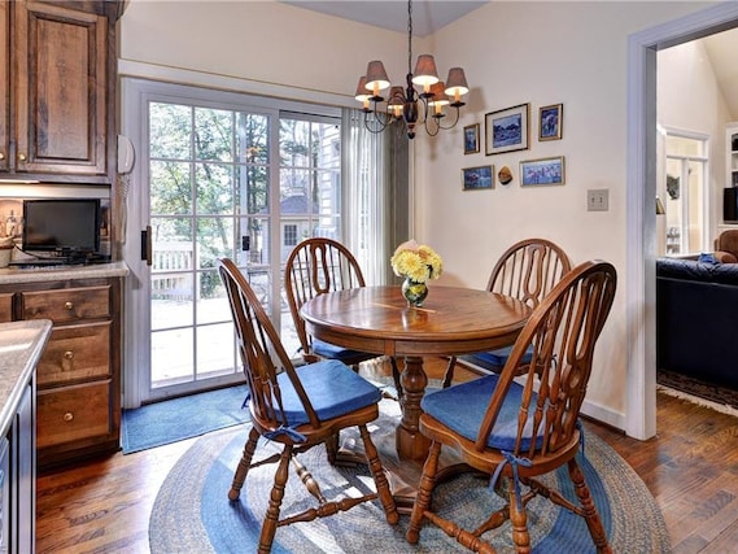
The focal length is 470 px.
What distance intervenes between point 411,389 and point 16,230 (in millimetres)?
2355

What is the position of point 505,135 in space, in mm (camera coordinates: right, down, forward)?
(957, -993, 3300)

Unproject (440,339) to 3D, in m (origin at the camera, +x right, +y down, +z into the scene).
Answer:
(0.25, 0.22, 1.65)

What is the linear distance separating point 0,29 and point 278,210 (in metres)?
1.77

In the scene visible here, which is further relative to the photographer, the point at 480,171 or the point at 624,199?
the point at 480,171

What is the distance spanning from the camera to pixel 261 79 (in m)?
3.28

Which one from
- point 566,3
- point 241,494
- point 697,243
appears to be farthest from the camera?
point 697,243

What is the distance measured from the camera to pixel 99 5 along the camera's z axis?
2.47m

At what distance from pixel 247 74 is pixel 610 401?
10.2 ft

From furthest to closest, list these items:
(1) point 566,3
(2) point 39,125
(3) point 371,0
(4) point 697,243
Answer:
(4) point 697,243 → (3) point 371,0 → (1) point 566,3 → (2) point 39,125

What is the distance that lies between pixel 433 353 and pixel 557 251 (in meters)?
1.38

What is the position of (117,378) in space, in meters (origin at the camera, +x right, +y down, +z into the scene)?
(-1.26, 0.51, 2.39)

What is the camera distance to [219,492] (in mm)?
2032

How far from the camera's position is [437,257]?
2122 millimetres

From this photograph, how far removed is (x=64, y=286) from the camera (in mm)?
2223

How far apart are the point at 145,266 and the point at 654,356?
307cm

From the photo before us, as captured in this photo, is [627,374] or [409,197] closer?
[627,374]

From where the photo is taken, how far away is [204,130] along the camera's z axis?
126 inches

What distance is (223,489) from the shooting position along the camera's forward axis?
2051 millimetres

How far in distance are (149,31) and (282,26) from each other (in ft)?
2.95

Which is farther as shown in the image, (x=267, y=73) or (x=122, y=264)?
(x=267, y=73)

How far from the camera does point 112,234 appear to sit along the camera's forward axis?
285 cm

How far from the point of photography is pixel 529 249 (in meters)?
3.11
